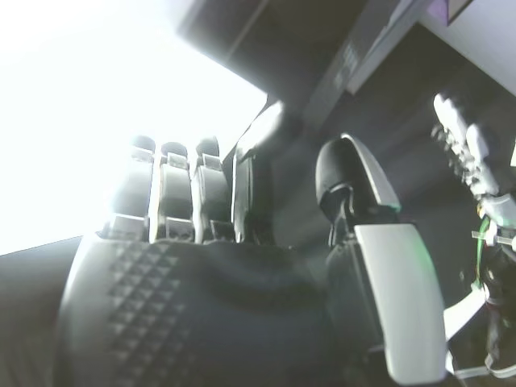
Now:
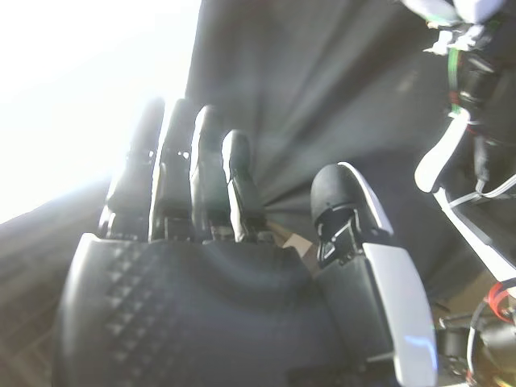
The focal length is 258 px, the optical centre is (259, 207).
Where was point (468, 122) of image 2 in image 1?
[488, 300]
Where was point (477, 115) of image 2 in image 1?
[497, 297]
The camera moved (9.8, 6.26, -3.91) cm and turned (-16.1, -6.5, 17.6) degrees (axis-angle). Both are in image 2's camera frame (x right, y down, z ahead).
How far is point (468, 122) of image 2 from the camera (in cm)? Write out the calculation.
In image 1: (488, 300)
Lens distortion: too large to triangulate
Depth by eye ≈ 43.2 cm
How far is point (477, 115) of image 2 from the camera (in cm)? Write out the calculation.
In image 1: (497, 297)
Lens distortion: too large to triangulate
Depth by eye ≈ 42.1 cm
